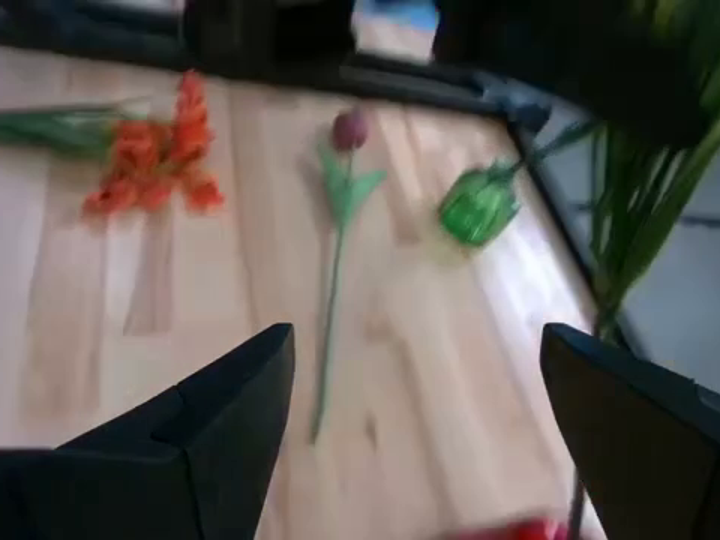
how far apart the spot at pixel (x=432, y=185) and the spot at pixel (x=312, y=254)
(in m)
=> 0.174 metres
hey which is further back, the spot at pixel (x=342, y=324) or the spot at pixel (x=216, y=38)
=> The spot at pixel (x=216, y=38)
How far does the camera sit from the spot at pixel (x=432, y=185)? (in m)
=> 0.520 metres
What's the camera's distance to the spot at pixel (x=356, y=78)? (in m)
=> 0.552 metres
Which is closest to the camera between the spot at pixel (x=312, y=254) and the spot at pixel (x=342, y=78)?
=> The spot at pixel (x=312, y=254)
